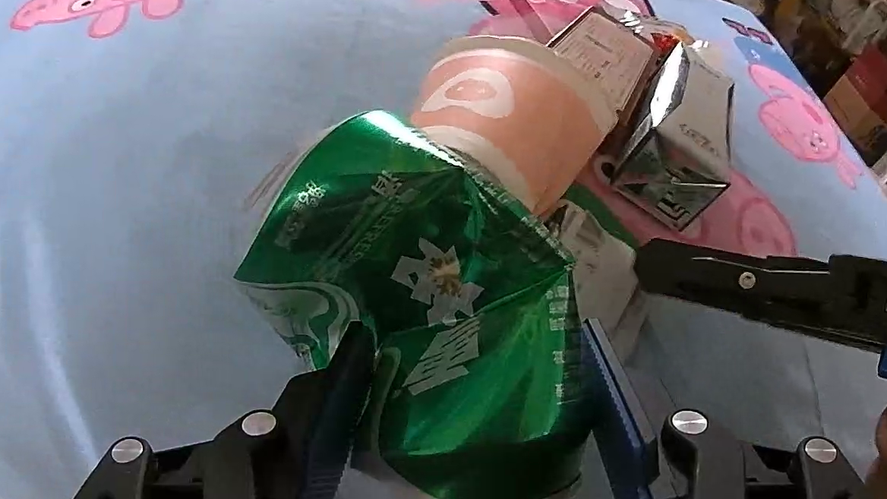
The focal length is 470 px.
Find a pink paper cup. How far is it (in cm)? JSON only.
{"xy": [500, 100], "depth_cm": 17.4}
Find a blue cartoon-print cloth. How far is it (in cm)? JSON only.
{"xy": [99, 206], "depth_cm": 14.7}
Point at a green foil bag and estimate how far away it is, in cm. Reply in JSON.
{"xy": [386, 231], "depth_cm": 9.2}
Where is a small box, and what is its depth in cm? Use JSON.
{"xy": [673, 162], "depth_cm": 20.1}
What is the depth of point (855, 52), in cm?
142.1
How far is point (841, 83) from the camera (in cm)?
112.0
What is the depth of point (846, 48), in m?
1.43
